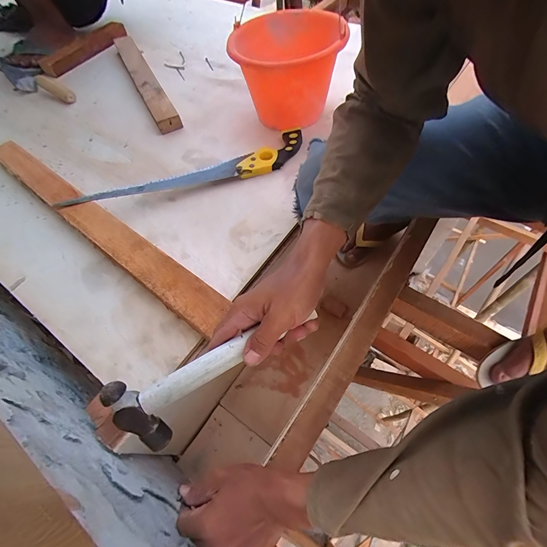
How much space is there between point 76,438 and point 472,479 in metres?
0.408

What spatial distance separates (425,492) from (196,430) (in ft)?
1.578

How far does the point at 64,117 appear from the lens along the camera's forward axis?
30.17 inches

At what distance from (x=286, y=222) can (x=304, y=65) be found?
0.309 meters

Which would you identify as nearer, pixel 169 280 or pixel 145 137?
pixel 169 280

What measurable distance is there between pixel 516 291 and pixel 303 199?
2.633 meters

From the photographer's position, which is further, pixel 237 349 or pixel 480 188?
pixel 480 188

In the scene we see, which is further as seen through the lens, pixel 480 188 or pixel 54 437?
pixel 480 188

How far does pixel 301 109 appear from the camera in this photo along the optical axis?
0.631 metres

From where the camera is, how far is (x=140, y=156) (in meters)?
0.686

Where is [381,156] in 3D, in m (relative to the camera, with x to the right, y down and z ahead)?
(0.120, -0.130, 0.329)

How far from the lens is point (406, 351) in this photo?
72.0 centimetres

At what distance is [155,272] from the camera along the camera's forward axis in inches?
18.10

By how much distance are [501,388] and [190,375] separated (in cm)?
28.2

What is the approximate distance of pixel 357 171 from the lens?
327 mm

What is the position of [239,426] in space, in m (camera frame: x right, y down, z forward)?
(-0.070, 0.310, 0.603)

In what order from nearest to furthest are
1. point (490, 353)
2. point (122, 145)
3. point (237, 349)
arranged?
point (237, 349) → point (490, 353) → point (122, 145)

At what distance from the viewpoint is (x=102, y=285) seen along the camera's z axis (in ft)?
1.669

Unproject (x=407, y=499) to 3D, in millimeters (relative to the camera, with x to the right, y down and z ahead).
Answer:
(106, 180, 236)

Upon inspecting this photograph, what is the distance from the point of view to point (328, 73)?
61.9cm

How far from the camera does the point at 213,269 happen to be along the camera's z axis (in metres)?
0.502

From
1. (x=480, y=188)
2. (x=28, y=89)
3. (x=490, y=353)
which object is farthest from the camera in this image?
(x=28, y=89)

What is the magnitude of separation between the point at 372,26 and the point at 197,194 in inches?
16.95
